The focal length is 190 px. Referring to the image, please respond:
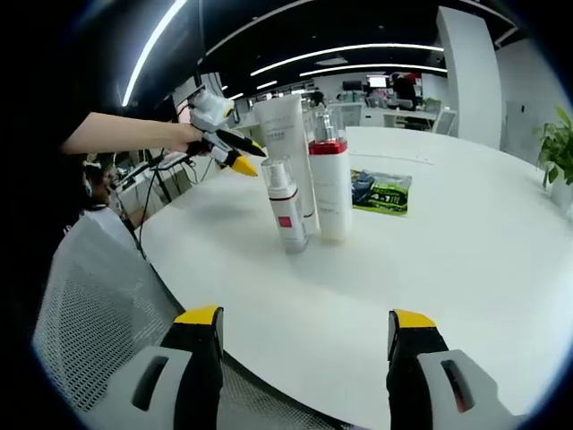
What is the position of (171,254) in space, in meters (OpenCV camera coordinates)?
(-0.237, 0.059, 0.293)

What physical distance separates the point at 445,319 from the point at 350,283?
11.5cm

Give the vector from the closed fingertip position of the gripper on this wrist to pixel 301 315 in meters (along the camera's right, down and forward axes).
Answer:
(-0.008, 0.036, 0.044)

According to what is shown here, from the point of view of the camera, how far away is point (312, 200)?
237 mm

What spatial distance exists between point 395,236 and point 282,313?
0.18 meters

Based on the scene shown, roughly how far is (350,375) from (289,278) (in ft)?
0.43

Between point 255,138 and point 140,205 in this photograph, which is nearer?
point 140,205

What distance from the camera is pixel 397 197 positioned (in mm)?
303

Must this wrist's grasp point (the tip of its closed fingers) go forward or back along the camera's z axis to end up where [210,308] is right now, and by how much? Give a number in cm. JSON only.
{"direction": "back", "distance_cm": 3.0}

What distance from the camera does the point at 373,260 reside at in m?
0.21

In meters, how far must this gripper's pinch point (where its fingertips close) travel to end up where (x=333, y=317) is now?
0.06

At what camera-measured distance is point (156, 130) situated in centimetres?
25.1

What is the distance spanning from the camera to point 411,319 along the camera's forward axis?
8.3 cm

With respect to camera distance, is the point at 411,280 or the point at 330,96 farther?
the point at 330,96

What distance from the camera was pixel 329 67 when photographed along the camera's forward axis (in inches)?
167.89

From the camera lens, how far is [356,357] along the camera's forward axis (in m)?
0.13

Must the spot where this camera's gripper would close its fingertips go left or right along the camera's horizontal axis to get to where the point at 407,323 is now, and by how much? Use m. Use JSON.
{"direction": "right", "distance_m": 0.049}

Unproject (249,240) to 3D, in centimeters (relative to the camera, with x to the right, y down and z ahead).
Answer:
(-7.6, 2.7, 28.8)

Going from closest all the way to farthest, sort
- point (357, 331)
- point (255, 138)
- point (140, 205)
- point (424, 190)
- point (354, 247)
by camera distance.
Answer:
point (357, 331)
point (354, 247)
point (424, 190)
point (140, 205)
point (255, 138)

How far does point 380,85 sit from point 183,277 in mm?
5605

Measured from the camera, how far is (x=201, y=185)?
593mm

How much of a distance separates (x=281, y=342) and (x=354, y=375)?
0.07 meters

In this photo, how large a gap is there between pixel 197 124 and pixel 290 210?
0.27 m

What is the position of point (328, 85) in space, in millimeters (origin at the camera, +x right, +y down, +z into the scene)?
(919, -4212, 4596)

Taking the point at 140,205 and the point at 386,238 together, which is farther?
the point at 140,205

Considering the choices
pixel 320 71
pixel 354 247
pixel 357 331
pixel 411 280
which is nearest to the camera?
pixel 357 331

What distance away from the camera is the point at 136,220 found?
1.18m
